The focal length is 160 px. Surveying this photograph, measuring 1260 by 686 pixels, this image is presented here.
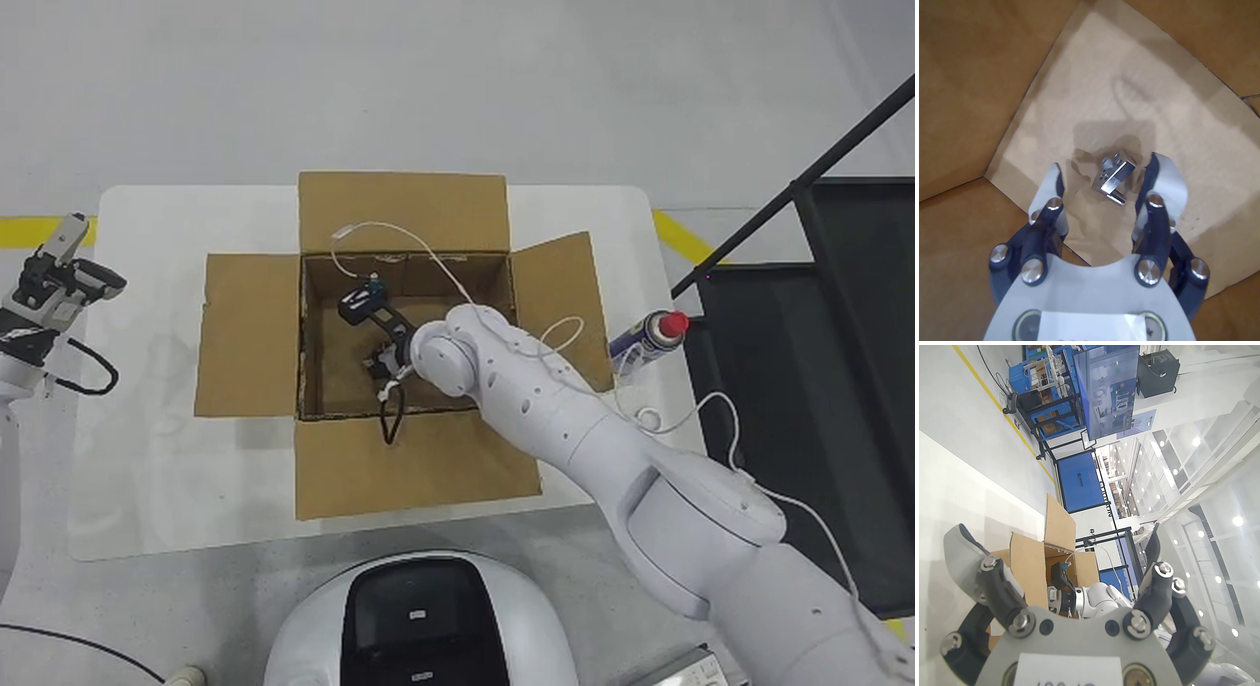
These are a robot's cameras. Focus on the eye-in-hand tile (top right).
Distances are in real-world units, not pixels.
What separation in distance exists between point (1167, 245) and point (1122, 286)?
0.027 metres

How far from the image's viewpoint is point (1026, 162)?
0.163 meters

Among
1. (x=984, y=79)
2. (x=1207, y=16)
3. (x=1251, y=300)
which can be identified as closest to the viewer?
(x=1207, y=16)

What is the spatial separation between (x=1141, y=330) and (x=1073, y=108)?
14.0 centimetres

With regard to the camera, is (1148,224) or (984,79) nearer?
(1148,224)

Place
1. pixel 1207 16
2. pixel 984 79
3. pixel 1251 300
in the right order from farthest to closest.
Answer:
pixel 1251 300
pixel 984 79
pixel 1207 16

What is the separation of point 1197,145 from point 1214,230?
84mm

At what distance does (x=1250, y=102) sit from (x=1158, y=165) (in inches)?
3.28

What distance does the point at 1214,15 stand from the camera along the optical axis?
0.199ft

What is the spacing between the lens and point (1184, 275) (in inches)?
2.63

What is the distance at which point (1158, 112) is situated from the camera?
0.383 feet

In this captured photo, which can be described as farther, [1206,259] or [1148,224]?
[1206,259]

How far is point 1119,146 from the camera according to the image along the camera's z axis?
0.437 feet

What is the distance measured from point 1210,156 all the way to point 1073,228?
0.152m

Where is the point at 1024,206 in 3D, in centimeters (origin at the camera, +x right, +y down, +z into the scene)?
(-7.6, 4.2, 18.3)

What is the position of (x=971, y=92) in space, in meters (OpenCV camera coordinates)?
(-0.079, -0.052, 0.100)

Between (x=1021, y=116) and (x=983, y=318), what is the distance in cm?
16.1

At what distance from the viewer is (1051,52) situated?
0.402ft

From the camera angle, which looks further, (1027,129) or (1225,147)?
(1027,129)

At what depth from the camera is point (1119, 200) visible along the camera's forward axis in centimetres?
14.1

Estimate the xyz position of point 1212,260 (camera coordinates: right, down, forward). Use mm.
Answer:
(124, 92, 144)

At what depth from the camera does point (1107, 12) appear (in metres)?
0.103

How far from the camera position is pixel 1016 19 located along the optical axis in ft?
0.277
